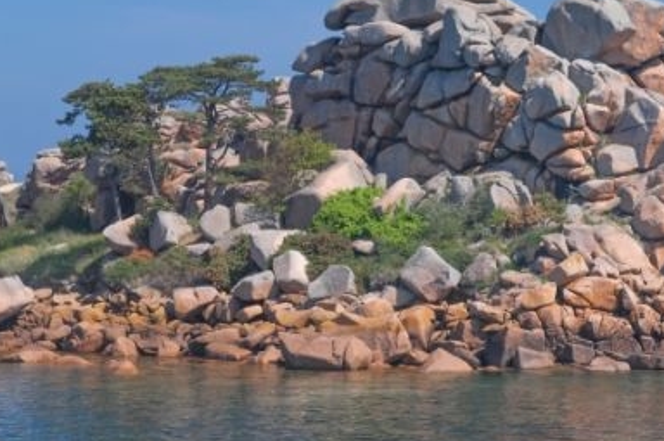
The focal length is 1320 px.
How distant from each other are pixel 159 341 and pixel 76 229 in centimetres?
1653

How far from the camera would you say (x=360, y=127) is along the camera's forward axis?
5503cm

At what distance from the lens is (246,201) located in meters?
51.8

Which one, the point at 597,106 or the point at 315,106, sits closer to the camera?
the point at 597,106

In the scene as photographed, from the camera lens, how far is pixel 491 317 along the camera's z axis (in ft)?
136

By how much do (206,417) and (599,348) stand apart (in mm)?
14178

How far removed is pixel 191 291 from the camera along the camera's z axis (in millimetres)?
45779

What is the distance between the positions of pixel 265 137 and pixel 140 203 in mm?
6033

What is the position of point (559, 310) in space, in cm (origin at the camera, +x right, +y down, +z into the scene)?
(716, 283, 4125)

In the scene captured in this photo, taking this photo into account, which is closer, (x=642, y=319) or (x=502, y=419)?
(x=502, y=419)

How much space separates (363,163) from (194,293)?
35.7ft

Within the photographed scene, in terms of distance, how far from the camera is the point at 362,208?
1936 inches

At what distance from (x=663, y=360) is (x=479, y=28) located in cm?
1739

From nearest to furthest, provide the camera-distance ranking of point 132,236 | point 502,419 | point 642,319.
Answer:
point 502,419 → point 642,319 → point 132,236

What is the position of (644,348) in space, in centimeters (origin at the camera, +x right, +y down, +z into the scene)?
(976, 401, 4081)

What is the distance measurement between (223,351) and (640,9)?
72.7 feet

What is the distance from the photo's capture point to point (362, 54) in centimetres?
5517

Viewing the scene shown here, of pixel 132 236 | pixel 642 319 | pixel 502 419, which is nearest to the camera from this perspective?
pixel 502 419

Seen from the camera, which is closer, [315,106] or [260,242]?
[260,242]

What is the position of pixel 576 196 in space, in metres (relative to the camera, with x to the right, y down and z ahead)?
(8.84, -0.88, 47.32)

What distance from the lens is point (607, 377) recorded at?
38.6m

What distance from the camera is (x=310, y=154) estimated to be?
52226mm

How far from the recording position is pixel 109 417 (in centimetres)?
3253
